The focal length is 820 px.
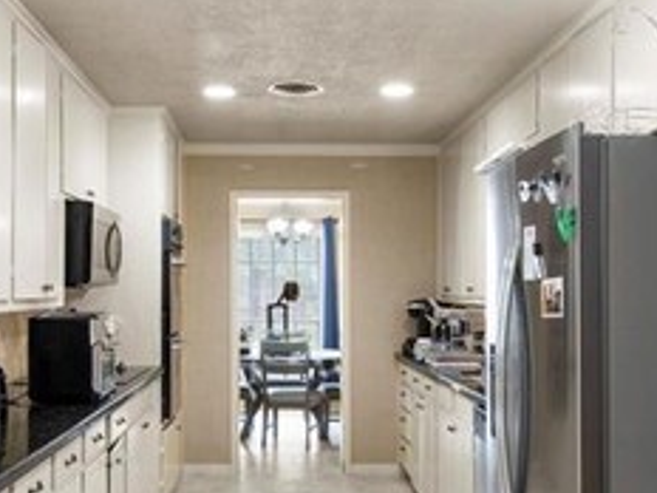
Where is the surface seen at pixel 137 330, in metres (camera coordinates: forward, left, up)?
(5.02, 1.21, -0.53)

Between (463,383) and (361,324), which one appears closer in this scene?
(463,383)

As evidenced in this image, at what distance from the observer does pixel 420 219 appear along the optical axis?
664 centimetres

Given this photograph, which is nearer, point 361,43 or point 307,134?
point 361,43

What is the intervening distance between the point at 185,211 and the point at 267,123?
1.14 metres

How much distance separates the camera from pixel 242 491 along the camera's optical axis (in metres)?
5.69

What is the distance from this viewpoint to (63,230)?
3.95m

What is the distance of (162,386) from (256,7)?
101 inches

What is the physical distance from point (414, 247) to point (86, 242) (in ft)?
10.5

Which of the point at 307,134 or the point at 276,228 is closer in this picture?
the point at 307,134

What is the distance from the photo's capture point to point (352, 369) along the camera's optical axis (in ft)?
21.4

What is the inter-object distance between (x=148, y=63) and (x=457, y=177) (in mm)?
2533

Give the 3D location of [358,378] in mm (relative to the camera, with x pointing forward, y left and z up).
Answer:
(6523, -219, -1069)

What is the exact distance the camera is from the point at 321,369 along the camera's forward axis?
8548 millimetres

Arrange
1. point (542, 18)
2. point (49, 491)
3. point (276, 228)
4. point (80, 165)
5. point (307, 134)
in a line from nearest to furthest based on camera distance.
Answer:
point (49, 491) < point (542, 18) < point (80, 165) < point (307, 134) < point (276, 228)

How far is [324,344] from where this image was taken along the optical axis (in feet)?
35.6

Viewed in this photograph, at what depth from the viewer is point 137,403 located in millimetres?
4196

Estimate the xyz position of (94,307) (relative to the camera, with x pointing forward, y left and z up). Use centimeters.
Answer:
(493, 144, -38)

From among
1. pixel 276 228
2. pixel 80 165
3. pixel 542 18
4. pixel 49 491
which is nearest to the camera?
pixel 49 491

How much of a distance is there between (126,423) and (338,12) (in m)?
2.13

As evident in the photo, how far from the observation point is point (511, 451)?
8.28 feet

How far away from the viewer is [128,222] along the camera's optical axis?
5134 mm

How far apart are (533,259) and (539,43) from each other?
1938 mm
